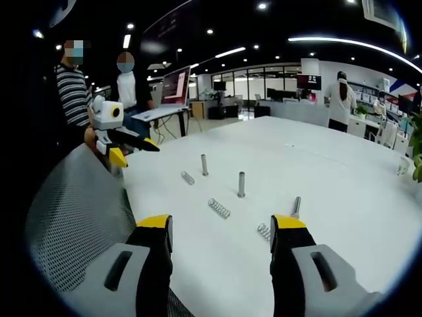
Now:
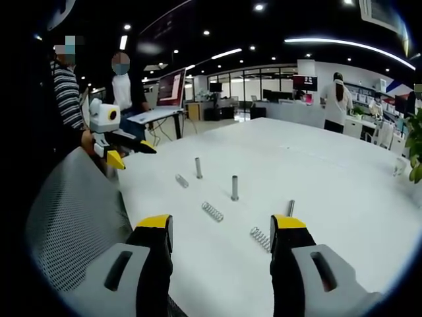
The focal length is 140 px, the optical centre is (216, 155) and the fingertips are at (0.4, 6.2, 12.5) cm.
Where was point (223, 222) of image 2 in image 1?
[230, 218]
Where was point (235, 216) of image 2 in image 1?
[241, 213]
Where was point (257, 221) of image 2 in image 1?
[263, 218]
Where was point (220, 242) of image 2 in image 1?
[226, 238]
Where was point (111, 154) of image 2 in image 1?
[113, 152]
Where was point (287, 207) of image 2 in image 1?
[294, 203]
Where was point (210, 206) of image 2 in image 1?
[217, 203]
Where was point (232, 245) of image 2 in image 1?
[238, 242]
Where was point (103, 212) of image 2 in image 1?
[107, 210]
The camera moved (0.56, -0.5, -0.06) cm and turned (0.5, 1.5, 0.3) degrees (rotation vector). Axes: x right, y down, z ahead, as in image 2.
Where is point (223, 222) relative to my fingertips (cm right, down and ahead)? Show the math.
Same point in image 1: (230, 218)
Lens distortion: small
Corrected for the turn = (230, 218) rotated by (-0.5, -1.5, -0.3) degrees = (227, 219)
Shift in x = 227 − 223 = 4 px, too small to triangulate
Depth by eye ≈ 24.0 cm
Right of the camera ≈ 1.4 cm
Down from the camera ≈ 12.4 cm
Offset = (right, down, depth) − fingertips = (1.4, 12.4, 24.0) − (0.4, 6.2, 12.5) = (1.0, 6.2, 11.5) cm
If I closed now, would that point be between the fingertips? no
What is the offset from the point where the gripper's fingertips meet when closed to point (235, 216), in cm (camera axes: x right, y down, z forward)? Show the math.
Same point in image 1: (241, 213)
Lens distortion: small
Corrected for the turn = (241, 213) rotated by (-0.5, -1.5, -0.3) degrees = (238, 214)
Shift in x = 238 − 235 = 3 px, too small to triangulate
Depth by eye ≈ 25.1 cm
Right of the camera ≈ 3.6 cm
Down from the camera ≈ 11.8 cm
Offset = (right, down, depth) − fingertips = (3.6, 11.8, 25.1) − (0.4, 6.2, 12.5) = (3.2, 5.6, 12.6) cm
If I closed now, would that point be between the fingertips? no
